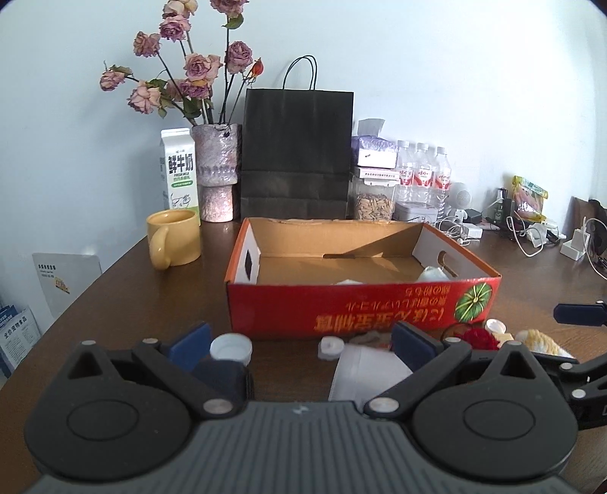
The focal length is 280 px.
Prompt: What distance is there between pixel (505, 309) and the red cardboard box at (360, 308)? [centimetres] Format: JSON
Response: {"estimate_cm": 26.7}

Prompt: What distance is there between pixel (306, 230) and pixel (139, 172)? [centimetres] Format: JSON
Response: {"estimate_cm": 57.8}

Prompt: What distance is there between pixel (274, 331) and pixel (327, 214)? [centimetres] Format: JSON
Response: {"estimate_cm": 43.6}

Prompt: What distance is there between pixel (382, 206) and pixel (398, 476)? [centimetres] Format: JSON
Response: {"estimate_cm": 67.3}

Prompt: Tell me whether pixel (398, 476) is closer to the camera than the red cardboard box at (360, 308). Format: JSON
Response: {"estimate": true}

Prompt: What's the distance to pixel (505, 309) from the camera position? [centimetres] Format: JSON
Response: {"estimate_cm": 35.0}

